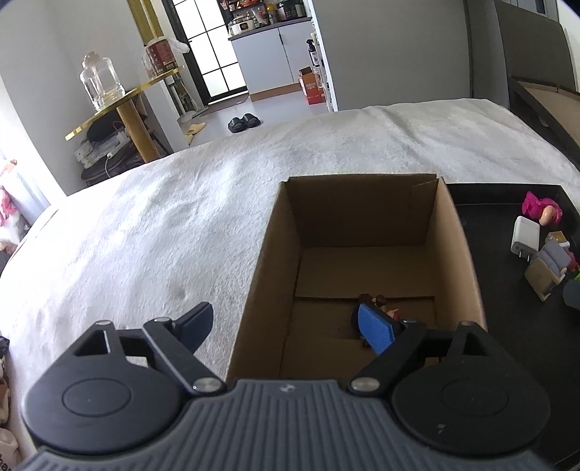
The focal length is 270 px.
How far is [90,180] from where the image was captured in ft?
4.152

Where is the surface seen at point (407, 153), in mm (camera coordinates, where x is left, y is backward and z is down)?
(-221, -431, -155)

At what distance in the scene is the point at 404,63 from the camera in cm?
119.6

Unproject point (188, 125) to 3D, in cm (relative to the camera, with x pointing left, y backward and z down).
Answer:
(103.3, -255.4, -121.2)

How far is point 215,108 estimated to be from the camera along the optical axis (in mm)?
2778

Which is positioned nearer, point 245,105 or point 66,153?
point 66,153

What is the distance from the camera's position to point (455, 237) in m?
0.175

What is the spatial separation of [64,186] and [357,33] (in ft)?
6.194

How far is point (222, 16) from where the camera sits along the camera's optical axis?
216.1 cm

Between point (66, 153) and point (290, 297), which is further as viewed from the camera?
point (66, 153)

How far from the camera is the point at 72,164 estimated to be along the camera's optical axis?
4.003ft

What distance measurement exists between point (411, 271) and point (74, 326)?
0.508m

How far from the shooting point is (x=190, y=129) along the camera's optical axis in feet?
7.658

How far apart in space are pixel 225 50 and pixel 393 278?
10.788ft

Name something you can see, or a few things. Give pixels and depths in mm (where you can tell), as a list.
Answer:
- black tray (508,308): 194 mm
- white bed cover (163,225): 465 mm
- gold side table (120,105)
- glass jar (100,80)
- grey toy sofa (549,265)
- open cardboard box (457,254): 170 mm

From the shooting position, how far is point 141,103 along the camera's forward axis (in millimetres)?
1277

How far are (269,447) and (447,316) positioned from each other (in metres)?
0.198
